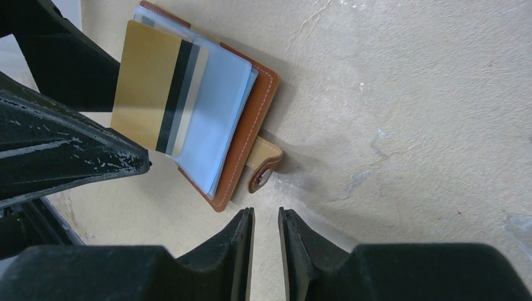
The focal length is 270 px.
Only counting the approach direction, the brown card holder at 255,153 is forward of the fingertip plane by 3.8cm.
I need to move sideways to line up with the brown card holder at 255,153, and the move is 0.8cm left.
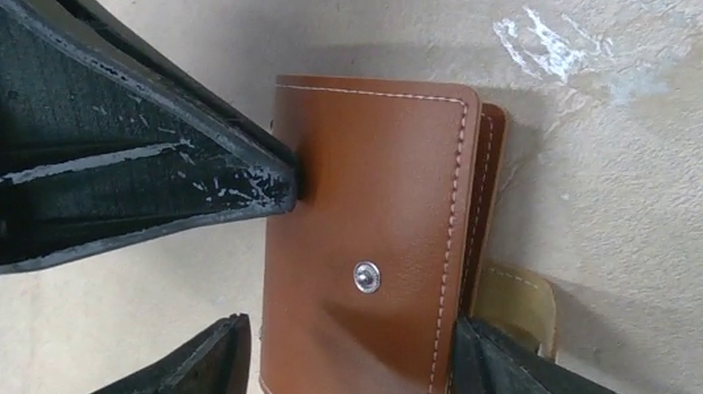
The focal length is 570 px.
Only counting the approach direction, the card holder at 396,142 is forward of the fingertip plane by 2.7cm.
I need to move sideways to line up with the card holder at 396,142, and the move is 1.1cm right.
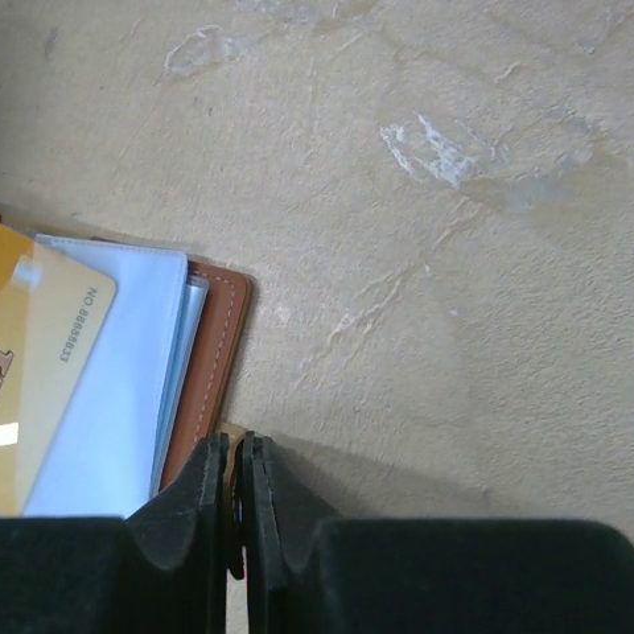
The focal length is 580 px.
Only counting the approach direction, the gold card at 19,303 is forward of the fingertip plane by 4.4cm.
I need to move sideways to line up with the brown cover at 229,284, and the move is 0.3cm left.
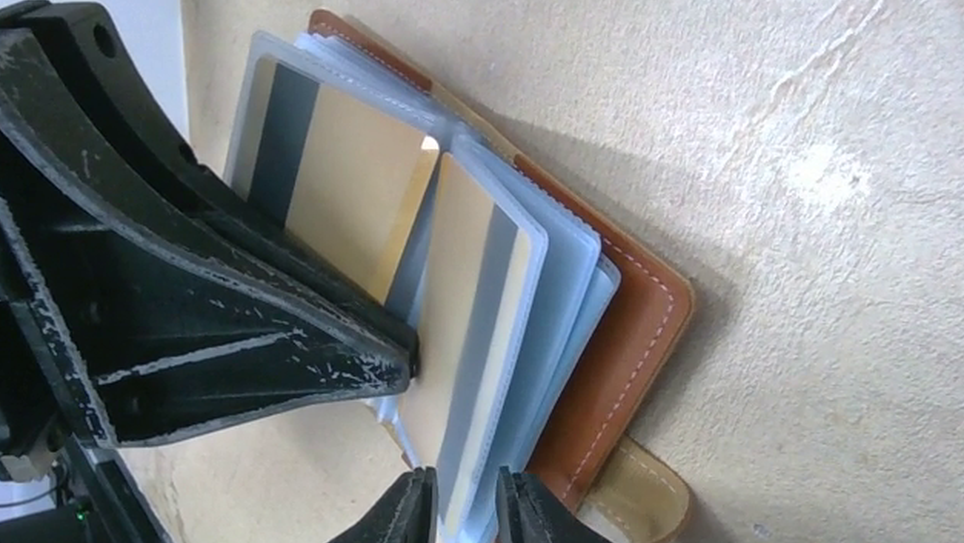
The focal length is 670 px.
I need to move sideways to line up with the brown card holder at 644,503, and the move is 3.9cm right.
